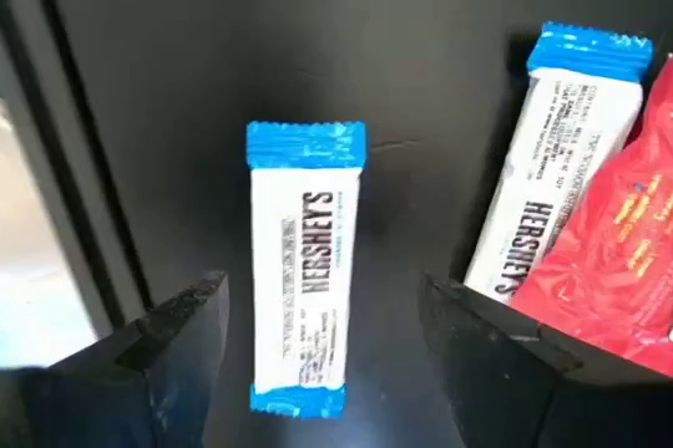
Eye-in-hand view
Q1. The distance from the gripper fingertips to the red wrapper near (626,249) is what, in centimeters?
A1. Around 8.9 centimeters to the red wrapper near (626,249).

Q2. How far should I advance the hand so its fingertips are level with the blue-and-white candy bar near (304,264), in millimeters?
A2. Close to 6 millimeters.

